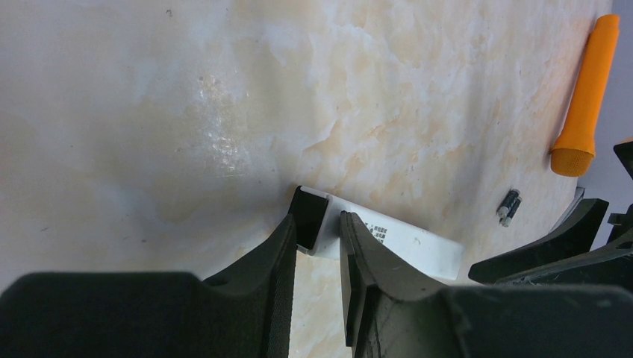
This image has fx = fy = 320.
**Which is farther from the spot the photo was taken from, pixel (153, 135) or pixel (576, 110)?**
I'd go with pixel (576, 110).

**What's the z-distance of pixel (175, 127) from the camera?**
About 11.7 cm from the camera.

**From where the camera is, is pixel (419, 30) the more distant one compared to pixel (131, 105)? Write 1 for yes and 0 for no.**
1

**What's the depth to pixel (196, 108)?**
Close to 12.0 cm.

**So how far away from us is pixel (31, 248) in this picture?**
Close to 9.7 cm.

